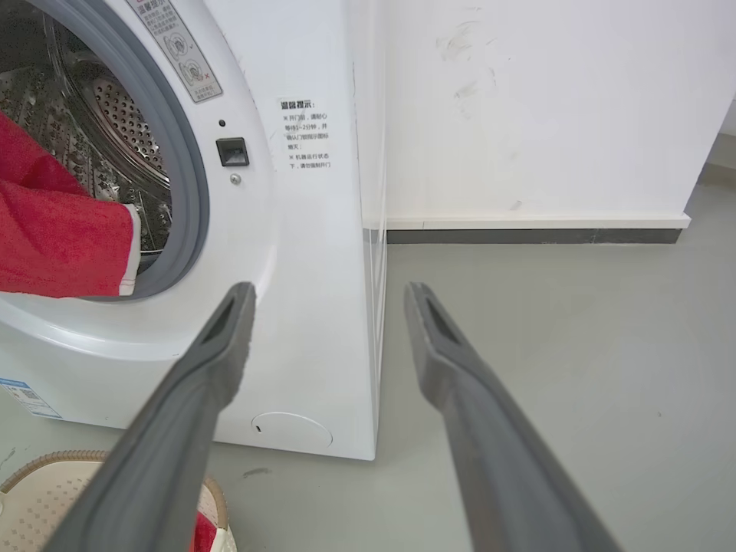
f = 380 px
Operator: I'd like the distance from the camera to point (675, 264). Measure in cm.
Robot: 89
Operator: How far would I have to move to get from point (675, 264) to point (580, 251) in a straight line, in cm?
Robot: 19
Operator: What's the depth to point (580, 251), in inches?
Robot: 37
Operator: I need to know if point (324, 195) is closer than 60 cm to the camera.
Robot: Yes.
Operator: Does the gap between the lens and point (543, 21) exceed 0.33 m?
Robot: Yes.
